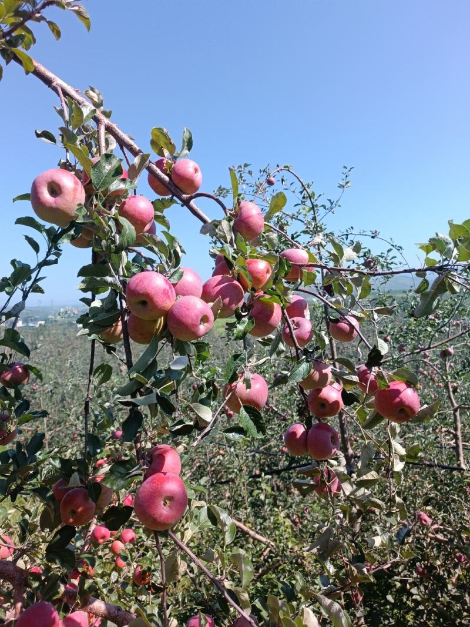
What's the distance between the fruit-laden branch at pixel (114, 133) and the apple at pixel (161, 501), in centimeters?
59.3 centimeters
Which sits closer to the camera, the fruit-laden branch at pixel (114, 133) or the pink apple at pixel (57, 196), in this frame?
the pink apple
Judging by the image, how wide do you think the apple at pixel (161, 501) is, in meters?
0.076 meters
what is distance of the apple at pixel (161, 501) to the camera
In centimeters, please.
60.0 centimeters
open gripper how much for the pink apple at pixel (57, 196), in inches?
3.1 inches
